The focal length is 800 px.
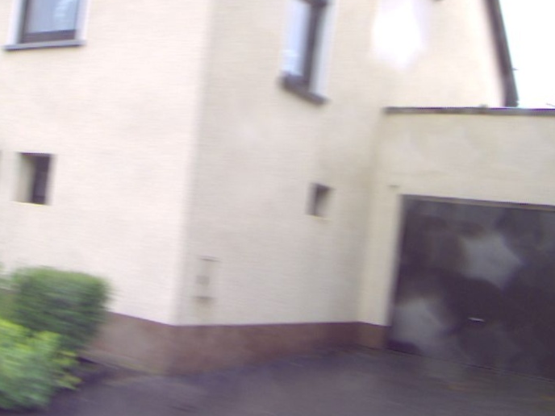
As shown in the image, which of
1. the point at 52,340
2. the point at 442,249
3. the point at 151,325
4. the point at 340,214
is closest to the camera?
the point at 52,340

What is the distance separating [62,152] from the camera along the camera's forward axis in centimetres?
866

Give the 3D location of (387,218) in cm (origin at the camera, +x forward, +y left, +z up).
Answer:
(1179, -154, -16)

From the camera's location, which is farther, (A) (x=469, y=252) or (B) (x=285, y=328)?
(A) (x=469, y=252)

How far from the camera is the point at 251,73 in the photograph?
8552 mm

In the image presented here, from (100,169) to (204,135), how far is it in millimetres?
1302

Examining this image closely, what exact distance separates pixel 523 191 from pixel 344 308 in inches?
107

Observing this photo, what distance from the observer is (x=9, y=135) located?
910cm

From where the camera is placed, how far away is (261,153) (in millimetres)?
8854

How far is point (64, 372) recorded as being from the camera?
21.1 ft

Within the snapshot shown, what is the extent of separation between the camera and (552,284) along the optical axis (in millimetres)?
10825

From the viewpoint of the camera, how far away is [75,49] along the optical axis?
28.5 ft

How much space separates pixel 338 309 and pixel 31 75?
5052 millimetres

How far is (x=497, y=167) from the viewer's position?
1116 centimetres

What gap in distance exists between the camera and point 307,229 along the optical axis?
392 inches

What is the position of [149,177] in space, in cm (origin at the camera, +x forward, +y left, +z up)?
(800, 131, 30)

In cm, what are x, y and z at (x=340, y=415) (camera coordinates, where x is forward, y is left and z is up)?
(727, -56, -181)

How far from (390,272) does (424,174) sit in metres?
1.41

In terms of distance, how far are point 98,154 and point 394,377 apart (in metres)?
4.30

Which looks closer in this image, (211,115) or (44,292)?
(44,292)

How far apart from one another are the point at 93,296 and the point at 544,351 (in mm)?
6574

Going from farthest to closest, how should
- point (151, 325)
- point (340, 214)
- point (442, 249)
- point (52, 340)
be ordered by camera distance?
point (442, 249), point (340, 214), point (151, 325), point (52, 340)

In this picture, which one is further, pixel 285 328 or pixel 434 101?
pixel 434 101
